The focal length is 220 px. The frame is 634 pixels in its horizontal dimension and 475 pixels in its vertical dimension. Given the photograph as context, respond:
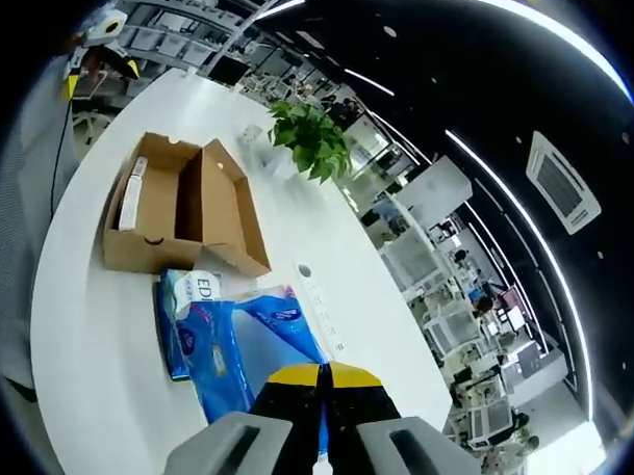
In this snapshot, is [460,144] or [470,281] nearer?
[460,144]

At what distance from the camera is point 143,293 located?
24.3cm

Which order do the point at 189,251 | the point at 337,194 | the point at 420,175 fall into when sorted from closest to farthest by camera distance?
the point at 189,251 → the point at 337,194 → the point at 420,175

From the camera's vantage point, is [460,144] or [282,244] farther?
[460,144]

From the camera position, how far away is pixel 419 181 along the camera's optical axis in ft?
17.510

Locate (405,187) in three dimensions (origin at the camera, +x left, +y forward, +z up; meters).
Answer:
(-2.349, 5.467, 1.381)

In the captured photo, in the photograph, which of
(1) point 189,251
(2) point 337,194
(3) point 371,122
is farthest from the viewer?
(3) point 371,122

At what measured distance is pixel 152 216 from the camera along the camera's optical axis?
0.332 meters

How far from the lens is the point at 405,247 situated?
5.979 feet

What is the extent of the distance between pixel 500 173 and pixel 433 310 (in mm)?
3233

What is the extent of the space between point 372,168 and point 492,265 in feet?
15.149

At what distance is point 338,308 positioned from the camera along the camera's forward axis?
55.8 cm

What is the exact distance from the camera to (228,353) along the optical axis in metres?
0.108

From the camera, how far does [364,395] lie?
6.8 centimetres

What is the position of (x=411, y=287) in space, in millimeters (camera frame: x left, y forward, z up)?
(-802, 1704, -413)

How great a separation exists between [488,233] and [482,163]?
2.834 m

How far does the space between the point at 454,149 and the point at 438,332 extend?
4603 mm

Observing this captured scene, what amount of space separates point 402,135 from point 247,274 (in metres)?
6.654

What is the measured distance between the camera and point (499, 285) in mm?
4631

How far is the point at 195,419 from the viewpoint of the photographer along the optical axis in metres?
0.176

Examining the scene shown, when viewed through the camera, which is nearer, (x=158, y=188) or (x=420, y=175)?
(x=158, y=188)

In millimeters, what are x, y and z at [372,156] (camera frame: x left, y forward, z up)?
(-1589, 6021, 2416)

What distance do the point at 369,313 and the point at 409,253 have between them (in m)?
1.317
